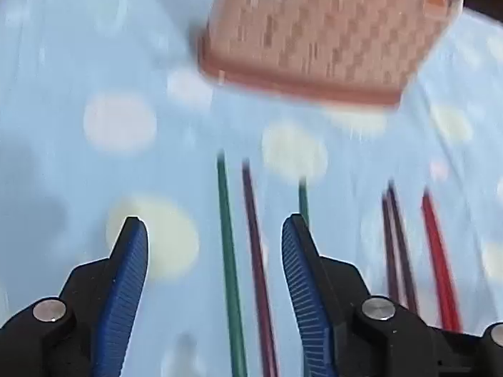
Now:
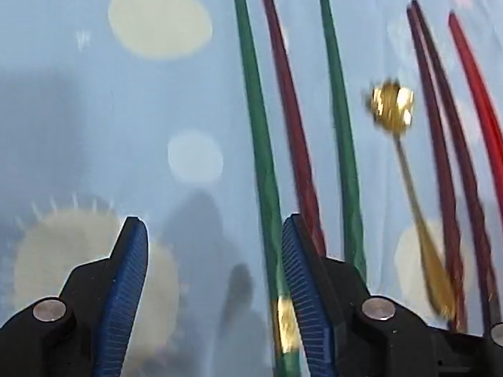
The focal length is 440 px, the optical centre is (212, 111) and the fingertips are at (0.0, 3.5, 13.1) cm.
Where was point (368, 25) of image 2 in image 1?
[343, 224]
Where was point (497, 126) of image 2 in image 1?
[455, 309]
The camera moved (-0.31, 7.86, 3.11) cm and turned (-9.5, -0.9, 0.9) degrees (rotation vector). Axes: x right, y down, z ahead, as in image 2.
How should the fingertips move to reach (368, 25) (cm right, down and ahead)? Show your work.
Same point in image 1: (343, 224)
Lens distortion: too large to triangulate
Depth by eye ≈ 24.9 cm
Right of the camera ≈ 9.4 cm
Down from the camera ≈ -5.2 cm
Offset = (right, down, depth) - fingertips = (9.4, -5.2, 24.9) - (0.0, 3.5, 13.1) = (9.4, -8.7, 11.8) cm
If I closed now, would that point be between the fingertips? no
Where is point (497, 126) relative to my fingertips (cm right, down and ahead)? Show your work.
Same point in image 1: (455, 309)
Lens distortion: too large to triangulate
Depth by eye ≈ 22.4 cm
Right of the camera ≈ 17.1 cm
Down from the camera ≈ 0.9 cm
Offset = (right, down, depth) - fingertips = (17.1, 0.9, 22.4) - (0.0, 3.5, 13.1) = (17.1, -2.6, 9.3) cm
If I closed now, would that point be between the fingertips? no
